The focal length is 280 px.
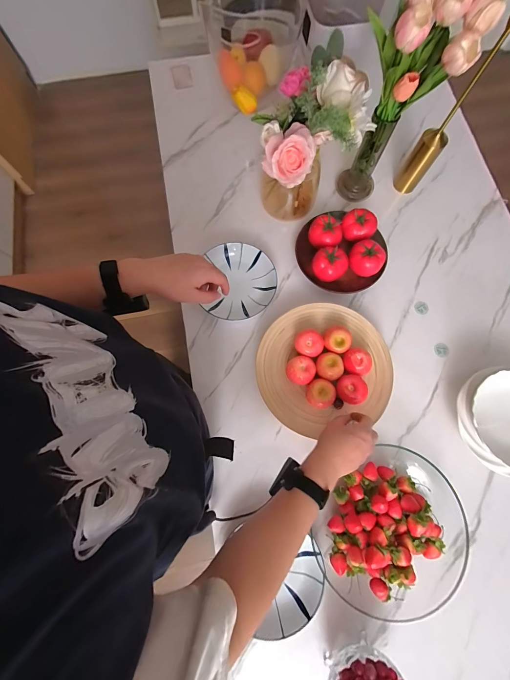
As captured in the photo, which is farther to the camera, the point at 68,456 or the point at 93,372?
the point at 93,372

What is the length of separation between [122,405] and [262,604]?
0.295 metres

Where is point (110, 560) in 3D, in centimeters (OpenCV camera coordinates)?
(-9.6, 14.6, 18.7)

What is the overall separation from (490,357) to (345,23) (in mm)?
877

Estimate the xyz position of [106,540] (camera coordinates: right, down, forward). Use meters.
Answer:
(-0.101, 0.137, 0.192)

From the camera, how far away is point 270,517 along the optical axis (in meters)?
0.400

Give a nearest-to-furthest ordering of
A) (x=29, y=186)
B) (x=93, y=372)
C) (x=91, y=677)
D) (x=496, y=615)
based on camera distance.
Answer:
1. (x=91, y=677)
2. (x=93, y=372)
3. (x=496, y=615)
4. (x=29, y=186)

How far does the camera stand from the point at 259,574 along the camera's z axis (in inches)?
13.93

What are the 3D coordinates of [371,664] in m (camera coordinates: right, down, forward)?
(0.188, 0.526, 0.455)

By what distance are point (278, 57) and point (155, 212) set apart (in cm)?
129.9

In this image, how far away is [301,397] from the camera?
62.3 cm

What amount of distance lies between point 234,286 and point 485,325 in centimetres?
62.3

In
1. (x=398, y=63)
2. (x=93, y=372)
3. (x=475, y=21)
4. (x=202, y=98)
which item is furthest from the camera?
(x=202, y=98)

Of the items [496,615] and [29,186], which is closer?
[496,615]

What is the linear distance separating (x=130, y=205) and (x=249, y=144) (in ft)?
4.273

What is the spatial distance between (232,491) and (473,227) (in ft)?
2.937

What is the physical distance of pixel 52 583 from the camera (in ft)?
0.499

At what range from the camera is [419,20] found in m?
0.419

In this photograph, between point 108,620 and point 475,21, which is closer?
point 108,620

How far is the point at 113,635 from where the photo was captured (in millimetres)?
170

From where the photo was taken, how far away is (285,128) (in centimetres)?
54.3

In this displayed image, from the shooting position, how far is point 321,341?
0.596 m

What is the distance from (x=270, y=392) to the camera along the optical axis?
60.0 cm
